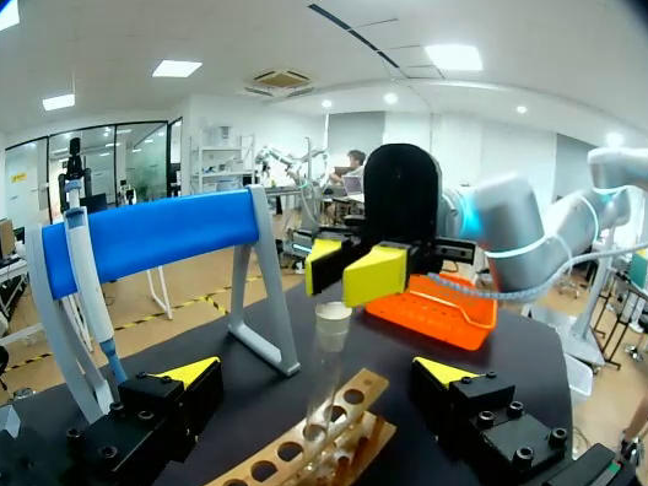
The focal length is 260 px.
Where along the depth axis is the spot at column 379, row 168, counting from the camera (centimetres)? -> Estimated at 21.3 centimetres.
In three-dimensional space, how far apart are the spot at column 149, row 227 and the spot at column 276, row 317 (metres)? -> Somewhere around 0.207 metres.
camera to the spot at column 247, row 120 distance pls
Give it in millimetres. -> That's 4805 millimetres.
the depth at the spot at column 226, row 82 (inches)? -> The spot at column 226, row 82 sits about 140.2 inches away.
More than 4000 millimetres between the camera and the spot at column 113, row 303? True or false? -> false
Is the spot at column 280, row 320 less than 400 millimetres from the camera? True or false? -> true
